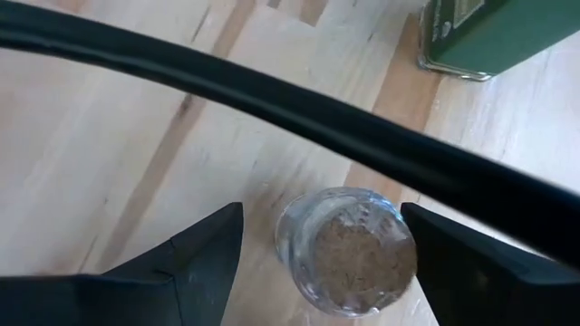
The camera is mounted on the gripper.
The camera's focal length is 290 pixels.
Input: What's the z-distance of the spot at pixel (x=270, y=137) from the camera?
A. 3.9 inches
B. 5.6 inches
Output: B
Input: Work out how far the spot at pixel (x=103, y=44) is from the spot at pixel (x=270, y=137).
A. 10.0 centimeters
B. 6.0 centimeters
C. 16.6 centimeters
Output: A
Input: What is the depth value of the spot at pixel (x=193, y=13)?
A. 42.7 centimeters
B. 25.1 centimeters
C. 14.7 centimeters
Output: C
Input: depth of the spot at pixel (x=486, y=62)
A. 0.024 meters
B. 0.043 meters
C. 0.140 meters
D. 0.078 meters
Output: C
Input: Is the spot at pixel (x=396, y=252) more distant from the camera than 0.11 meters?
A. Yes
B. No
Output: B
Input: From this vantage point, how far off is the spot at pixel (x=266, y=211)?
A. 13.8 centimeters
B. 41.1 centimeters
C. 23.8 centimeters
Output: A
